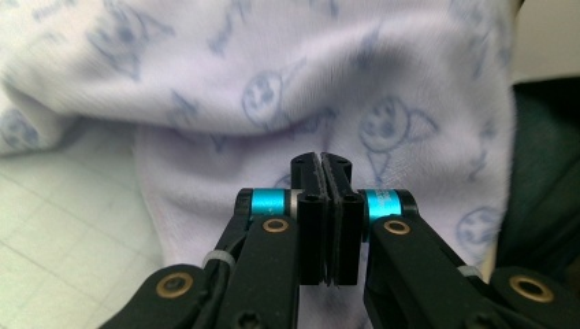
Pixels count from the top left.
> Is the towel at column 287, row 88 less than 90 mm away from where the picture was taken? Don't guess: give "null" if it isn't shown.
No.
